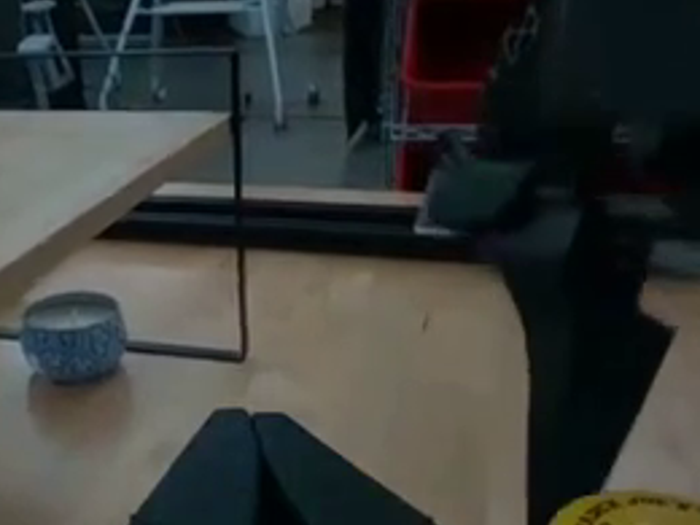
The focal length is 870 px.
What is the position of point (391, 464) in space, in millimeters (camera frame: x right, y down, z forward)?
(18, 97, 424)

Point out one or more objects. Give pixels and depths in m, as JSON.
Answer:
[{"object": "small blue-patterned bowl", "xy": [76, 335], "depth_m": 0.481}]

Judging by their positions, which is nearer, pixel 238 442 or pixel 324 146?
pixel 238 442

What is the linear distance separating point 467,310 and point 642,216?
0.368 meters

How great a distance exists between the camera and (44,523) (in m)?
0.364

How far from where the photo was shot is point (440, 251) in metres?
0.688

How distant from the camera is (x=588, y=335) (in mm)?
240

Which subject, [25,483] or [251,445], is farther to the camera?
[25,483]

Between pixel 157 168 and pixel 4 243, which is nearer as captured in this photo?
pixel 4 243

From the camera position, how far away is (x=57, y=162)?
1.237 feet

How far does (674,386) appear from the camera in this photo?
1.674 ft

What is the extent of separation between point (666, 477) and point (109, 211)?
281 mm

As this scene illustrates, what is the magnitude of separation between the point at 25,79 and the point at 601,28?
9.752 feet

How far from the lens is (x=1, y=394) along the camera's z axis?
471 mm

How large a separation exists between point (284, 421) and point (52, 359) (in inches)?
16.21

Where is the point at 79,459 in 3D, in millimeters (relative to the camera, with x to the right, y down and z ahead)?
(-134, 98, 414)

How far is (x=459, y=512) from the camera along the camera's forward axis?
0.393 metres

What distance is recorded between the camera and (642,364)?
0.845 ft
